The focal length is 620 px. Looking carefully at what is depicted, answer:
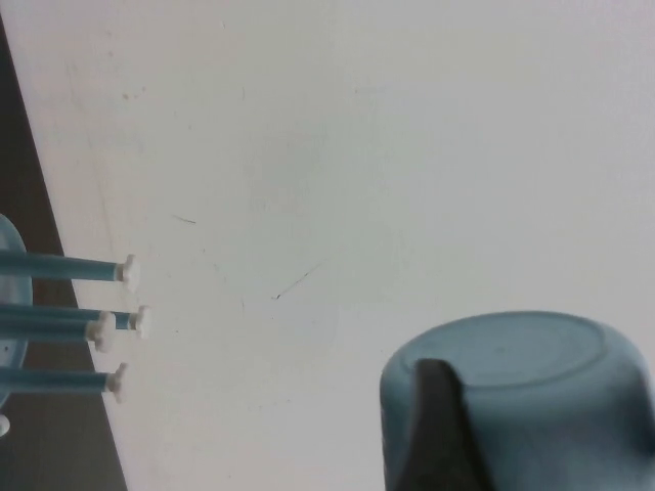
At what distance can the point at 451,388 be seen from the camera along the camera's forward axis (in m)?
0.10

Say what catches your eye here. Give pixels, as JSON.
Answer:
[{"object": "cup", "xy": [532, 389]}, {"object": "stand", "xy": [61, 268]}]

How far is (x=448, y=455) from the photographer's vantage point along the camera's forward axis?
0.267ft

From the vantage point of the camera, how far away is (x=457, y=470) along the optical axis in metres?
0.08

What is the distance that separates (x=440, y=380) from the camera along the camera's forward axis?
0.10m
